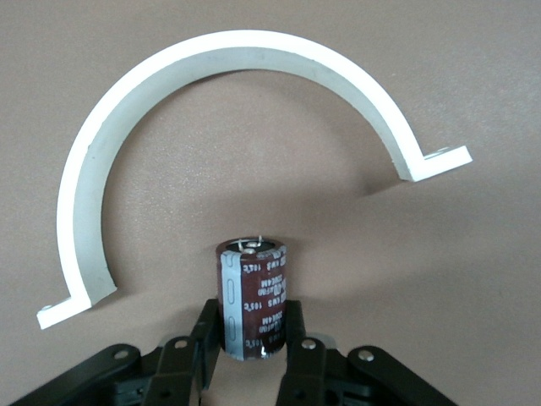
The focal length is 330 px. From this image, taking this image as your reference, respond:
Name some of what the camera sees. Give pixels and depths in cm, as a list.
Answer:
- electrolytic capacitor [253,301]: 12.7 cm

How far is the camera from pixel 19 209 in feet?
0.535

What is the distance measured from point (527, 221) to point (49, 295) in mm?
240

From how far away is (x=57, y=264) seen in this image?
164 millimetres

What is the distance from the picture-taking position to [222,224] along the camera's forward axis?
0.161 metres

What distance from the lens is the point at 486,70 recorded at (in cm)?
15.7

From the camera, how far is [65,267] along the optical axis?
0.454 feet

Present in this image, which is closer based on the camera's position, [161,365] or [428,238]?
[161,365]

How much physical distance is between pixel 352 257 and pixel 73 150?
0.135 meters

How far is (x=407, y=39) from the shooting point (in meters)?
0.157

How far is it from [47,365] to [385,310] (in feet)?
0.568

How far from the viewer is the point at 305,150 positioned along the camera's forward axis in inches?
6.27

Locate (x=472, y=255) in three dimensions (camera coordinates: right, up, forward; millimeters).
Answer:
(98, -24, 160)

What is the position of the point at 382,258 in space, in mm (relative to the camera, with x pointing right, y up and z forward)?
(54, -25, 161)

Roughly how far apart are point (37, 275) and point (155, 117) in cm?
9.9

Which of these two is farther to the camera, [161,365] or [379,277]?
[379,277]

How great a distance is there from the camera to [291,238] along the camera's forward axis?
161 millimetres

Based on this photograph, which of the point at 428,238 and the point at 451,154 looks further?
the point at 428,238
